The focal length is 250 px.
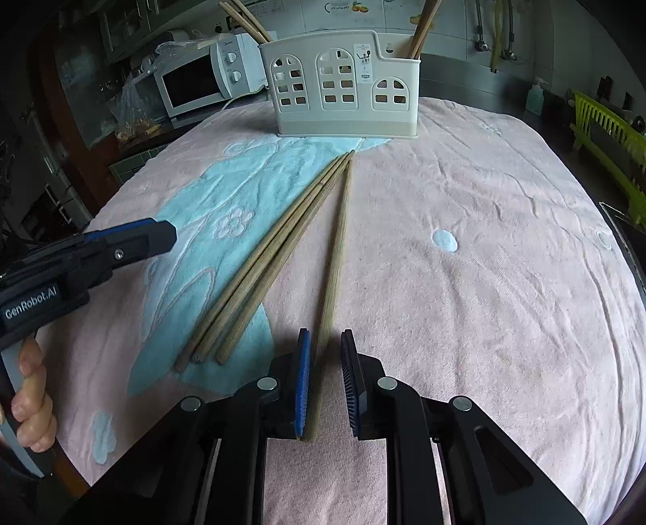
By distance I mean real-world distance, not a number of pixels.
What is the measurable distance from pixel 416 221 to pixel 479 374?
117mm

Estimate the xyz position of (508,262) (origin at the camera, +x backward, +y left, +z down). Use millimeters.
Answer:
(-142, -133, -9)

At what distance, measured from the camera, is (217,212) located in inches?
8.55

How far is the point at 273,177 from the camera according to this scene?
237mm

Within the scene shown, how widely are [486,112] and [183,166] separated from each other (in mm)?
593

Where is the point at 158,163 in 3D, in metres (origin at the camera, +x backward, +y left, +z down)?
(-0.353, 0.304, -0.206)

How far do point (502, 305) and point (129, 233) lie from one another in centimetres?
21.9

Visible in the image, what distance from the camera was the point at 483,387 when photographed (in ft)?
0.327

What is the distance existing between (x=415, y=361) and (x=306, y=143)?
0.892 ft

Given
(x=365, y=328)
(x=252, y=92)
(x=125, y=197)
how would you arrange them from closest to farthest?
(x=365, y=328)
(x=125, y=197)
(x=252, y=92)

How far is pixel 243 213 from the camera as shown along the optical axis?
210 millimetres

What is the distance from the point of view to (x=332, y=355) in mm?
125

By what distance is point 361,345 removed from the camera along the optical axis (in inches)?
4.96

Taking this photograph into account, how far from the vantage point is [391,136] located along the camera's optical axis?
0.269 metres

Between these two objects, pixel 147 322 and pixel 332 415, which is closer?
pixel 332 415

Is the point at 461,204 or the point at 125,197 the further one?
the point at 125,197

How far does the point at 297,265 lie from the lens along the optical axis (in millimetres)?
164

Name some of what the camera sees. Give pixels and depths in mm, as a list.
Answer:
- single chopstick [337,250]: 164 mm
